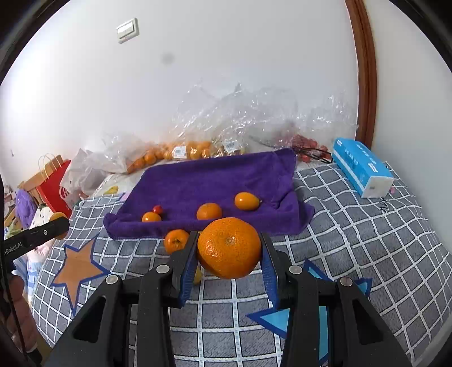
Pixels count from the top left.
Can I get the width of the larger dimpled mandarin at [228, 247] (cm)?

Around 3.7 centimetres.

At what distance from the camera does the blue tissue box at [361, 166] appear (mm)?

Around 263 millimetres.

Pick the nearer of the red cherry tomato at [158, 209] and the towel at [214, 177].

The red cherry tomato.

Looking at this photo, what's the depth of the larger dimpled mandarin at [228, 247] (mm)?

Around 93 millimetres.

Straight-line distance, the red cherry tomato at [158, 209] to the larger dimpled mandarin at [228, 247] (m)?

Around 0.254 metres.

